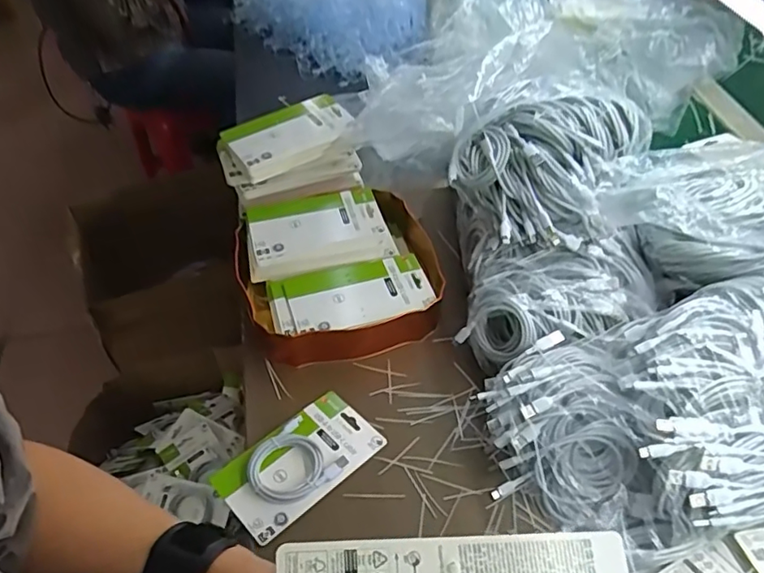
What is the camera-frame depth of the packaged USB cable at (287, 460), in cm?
63.1
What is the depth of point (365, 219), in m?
0.714
